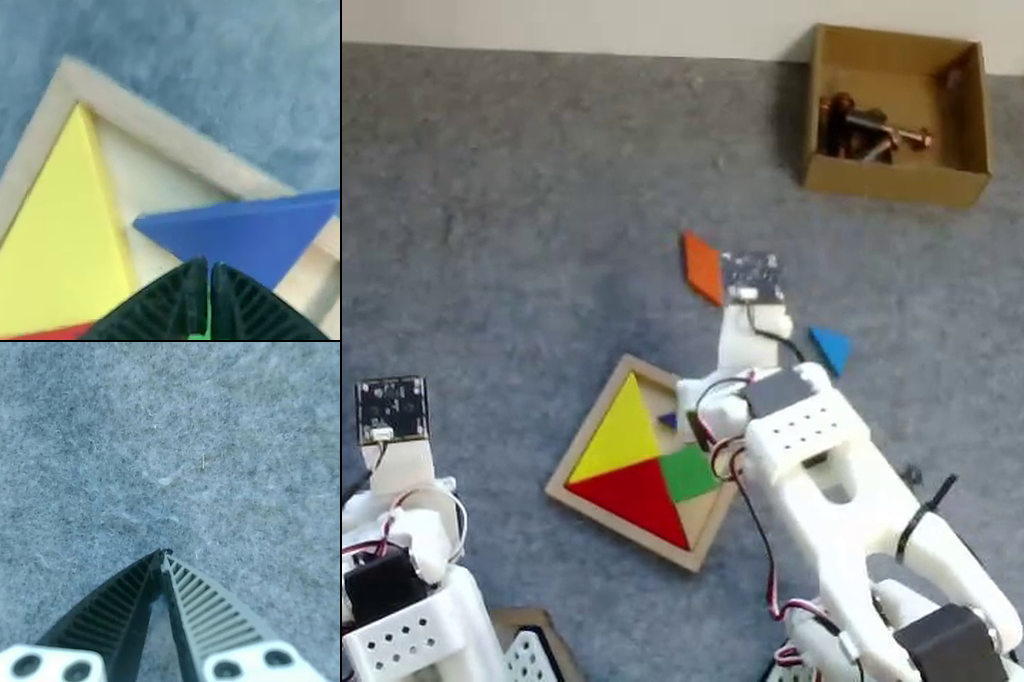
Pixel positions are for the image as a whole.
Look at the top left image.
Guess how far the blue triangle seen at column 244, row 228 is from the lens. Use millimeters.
Approximately 138mm.
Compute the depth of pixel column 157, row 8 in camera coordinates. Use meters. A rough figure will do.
Around 0.15m.
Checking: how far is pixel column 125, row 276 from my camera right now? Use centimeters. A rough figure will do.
Roughly 15cm.
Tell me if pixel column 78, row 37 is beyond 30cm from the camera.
No
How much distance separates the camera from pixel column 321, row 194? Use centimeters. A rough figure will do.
14cm.
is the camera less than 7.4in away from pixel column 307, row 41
Yes
